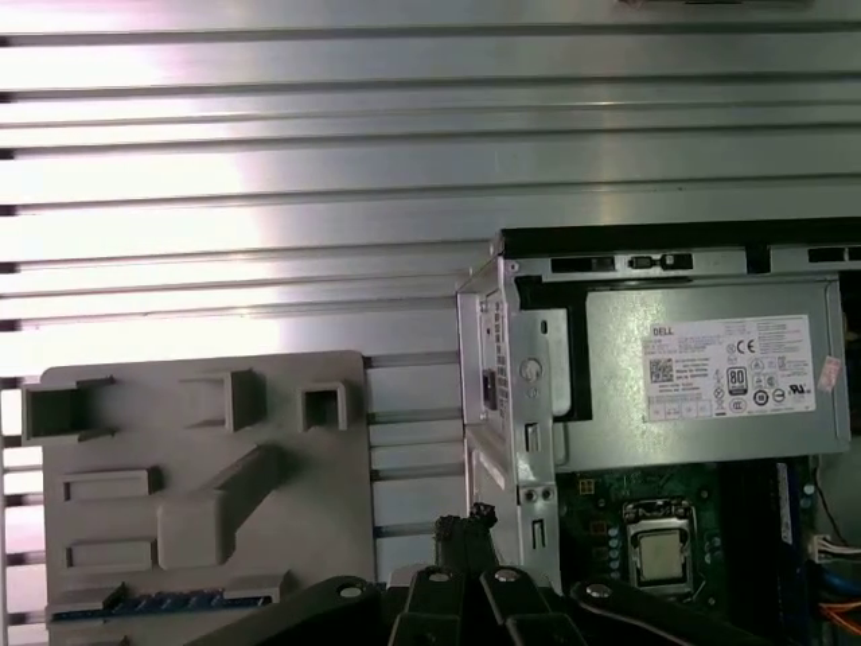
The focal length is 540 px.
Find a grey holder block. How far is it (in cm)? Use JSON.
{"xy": [225, 403], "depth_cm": 32.6}
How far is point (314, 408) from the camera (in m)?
0.344
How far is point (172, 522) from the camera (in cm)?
22.5
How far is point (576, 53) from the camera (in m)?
0.393
